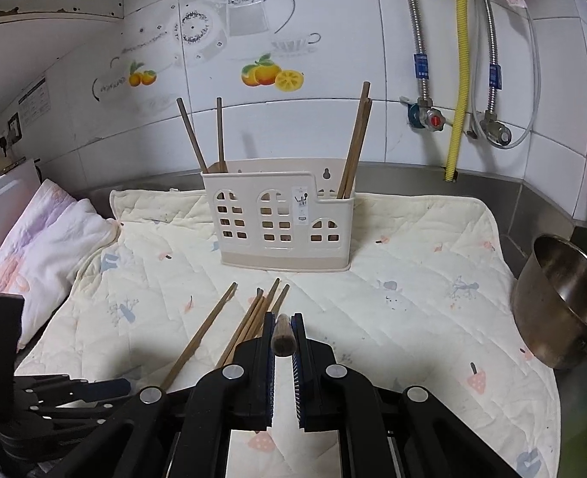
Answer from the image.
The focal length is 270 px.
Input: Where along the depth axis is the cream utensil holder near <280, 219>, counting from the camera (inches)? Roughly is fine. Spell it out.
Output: thirteen inches
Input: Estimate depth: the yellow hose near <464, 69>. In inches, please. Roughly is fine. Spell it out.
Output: eleven inches
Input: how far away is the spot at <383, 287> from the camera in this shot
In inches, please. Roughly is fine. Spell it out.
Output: thirteen inches
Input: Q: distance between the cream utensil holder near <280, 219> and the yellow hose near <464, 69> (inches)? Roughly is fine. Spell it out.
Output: fifteen inches
